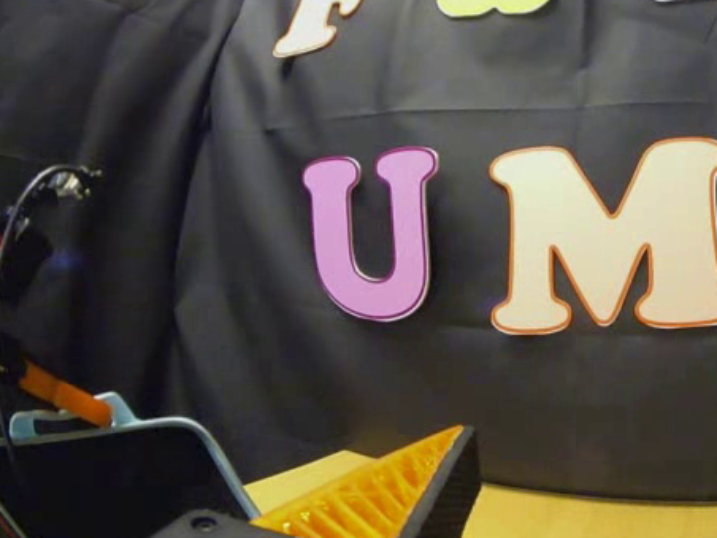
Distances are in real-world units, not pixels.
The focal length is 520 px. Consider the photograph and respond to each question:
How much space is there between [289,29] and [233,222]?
494 mm

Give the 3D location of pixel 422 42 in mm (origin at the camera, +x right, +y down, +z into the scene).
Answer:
(87, -463, 849)

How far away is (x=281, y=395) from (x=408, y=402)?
1.011ft

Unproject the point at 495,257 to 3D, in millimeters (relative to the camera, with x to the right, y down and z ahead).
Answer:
(207, -19, 747)

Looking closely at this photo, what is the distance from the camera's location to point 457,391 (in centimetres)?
79.6

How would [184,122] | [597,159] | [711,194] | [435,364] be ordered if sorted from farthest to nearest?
[184,122] > [435,364] > [597,159] > [711,194]

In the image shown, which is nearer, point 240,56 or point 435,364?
point 435,364

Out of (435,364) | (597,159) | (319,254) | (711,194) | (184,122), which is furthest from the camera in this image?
(184,122)

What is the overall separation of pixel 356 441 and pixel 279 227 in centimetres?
47.3

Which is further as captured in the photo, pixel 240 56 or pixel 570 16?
pixel 240 56

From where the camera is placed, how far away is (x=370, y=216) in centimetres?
87.4

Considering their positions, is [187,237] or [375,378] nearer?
[375,378]

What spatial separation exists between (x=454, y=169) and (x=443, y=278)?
0.197 m

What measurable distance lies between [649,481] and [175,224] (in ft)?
3.529

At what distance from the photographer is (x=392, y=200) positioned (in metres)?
0.838

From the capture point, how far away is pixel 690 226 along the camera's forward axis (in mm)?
591

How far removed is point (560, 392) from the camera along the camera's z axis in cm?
70.1

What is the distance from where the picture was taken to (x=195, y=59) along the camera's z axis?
44.11 inches

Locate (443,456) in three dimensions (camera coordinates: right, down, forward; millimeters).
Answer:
(21, 67, 152)

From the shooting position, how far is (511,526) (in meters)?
0.654

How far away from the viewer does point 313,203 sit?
0.944 meters

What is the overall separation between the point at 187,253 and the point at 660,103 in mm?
1006

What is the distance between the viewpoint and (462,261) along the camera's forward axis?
0.779 metres
